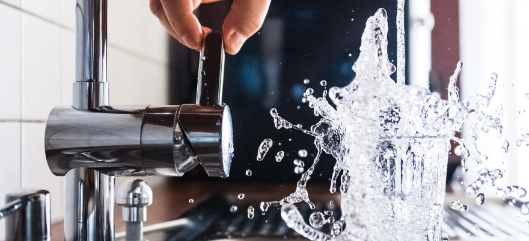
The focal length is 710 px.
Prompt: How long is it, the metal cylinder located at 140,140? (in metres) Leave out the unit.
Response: 0.127

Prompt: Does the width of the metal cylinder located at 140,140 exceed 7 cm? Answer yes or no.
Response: No.

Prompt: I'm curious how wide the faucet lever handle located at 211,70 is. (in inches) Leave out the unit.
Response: 0.7

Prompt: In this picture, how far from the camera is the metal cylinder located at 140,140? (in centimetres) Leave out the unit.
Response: 47.9

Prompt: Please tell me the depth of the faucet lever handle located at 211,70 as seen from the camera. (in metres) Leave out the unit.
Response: 0.522

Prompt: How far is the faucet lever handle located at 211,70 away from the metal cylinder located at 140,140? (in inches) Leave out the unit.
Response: 3.1

